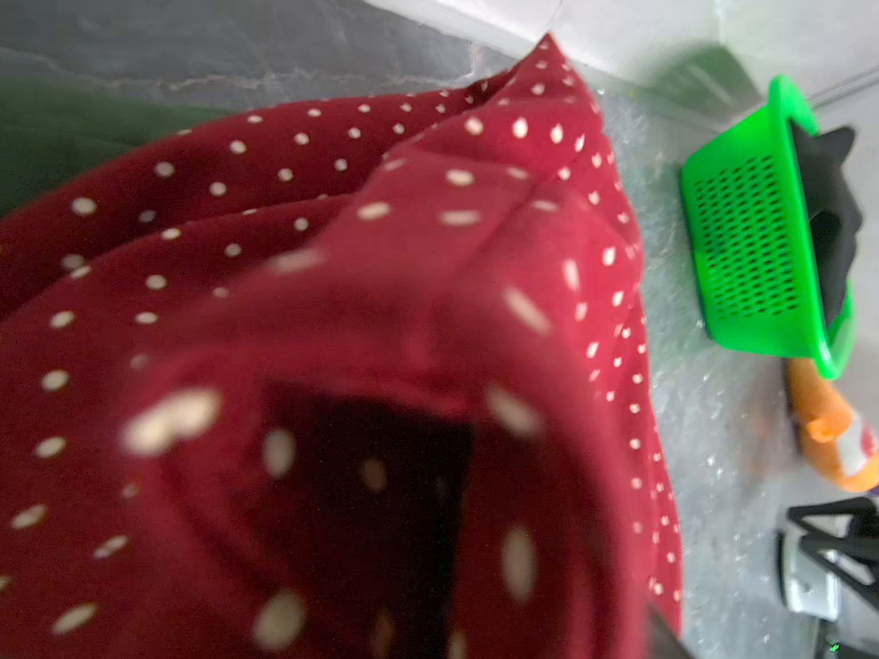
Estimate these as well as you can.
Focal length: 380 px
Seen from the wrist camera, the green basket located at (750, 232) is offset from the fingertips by 23.5 cm right.
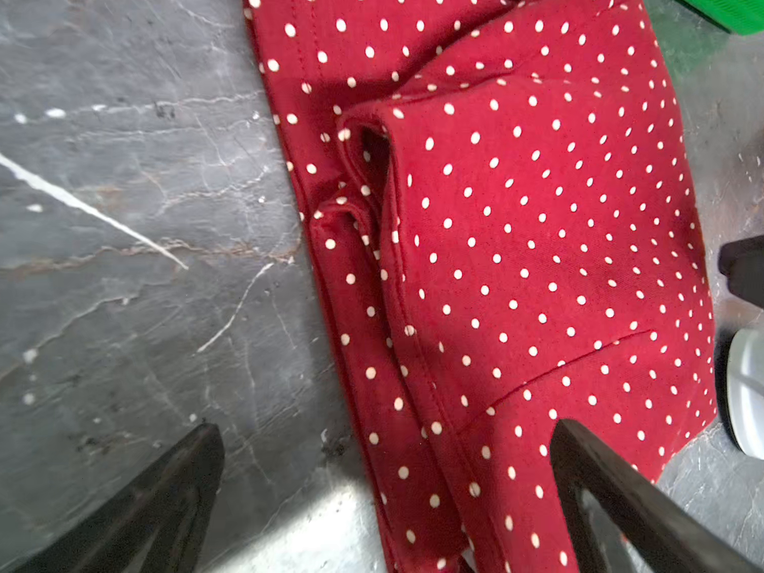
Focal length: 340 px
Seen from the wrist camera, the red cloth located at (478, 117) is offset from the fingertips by 3.0 cm right.
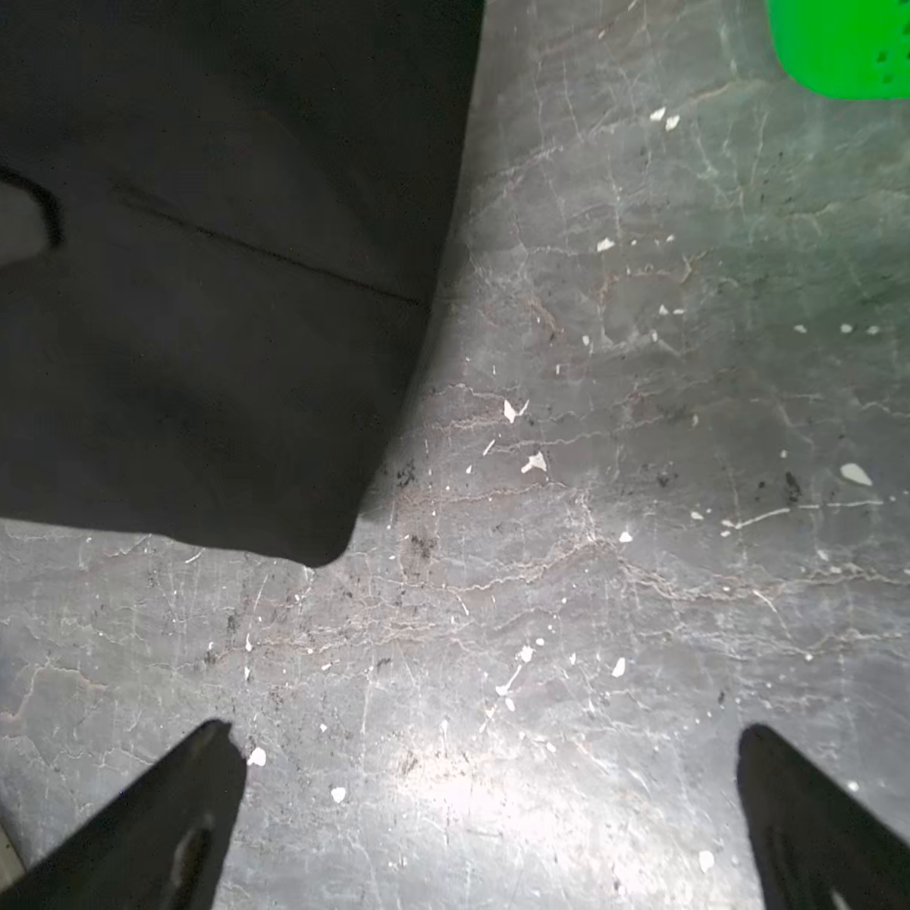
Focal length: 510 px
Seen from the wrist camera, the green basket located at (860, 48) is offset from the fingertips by 10.8 cm right.
